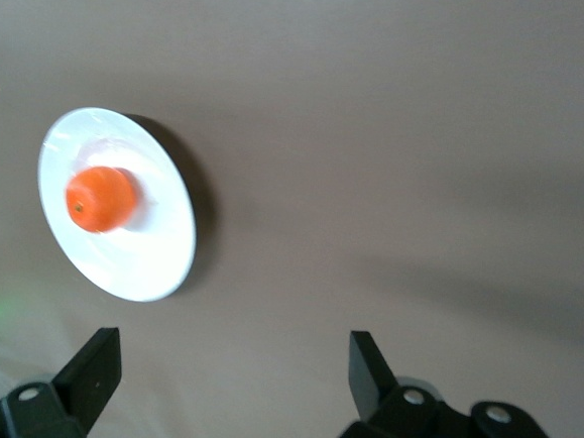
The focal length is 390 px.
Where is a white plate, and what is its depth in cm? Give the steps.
Position in the image: (138, 260)
Edge pixels: (70, 112), (163, 297)
Apparent size = sqrt((163 - 70)^2 + (297 - 112)^2) = 207 px
Physical size ≈ 22.5 cm
Distance = focal length * physical size / apparent size = 390 * 22.5 / 207 = 42.4 cm
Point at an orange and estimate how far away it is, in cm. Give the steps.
Position in the image: (101, 193)
Edge pixels: (66, 199), (136, 199)
Apparent size = 136 - 66 = 70 px
Physical size ≈ 7.2 cm
Distance = focal length * physical size / apparent size = 390 * 7.2 / 70 = 40.1 cm
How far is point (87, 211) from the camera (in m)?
0.407
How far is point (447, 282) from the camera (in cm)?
33.4
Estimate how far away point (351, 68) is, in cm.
31.6
